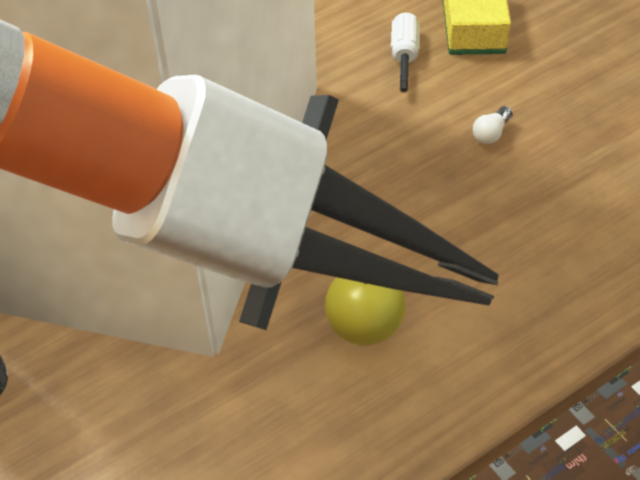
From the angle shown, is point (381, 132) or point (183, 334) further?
point (381, 132)

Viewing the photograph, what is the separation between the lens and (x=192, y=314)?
78.1cm

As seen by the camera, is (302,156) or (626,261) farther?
(626,261)

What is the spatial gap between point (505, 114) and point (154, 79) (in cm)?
44.4

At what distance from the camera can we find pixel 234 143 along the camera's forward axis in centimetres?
38.6

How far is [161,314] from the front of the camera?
2.599 feet

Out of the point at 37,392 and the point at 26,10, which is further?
the point at 37,392

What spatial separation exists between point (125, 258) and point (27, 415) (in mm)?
151

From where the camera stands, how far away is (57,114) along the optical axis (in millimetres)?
346

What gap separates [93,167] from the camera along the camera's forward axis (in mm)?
359

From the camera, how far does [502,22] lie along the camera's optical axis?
1.005m

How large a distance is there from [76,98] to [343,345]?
0.503m

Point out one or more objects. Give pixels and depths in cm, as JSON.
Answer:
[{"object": "bulb", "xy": [491, 125], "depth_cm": 93.9}]

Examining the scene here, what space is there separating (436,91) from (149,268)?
1.248ft

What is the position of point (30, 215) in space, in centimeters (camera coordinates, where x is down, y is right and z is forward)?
(-1.7, -20.1, 73.5)

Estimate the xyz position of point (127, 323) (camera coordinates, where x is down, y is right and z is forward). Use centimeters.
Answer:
(6.4, -14.8, 81.5)

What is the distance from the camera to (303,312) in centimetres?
84.6

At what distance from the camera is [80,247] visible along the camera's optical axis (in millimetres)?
750
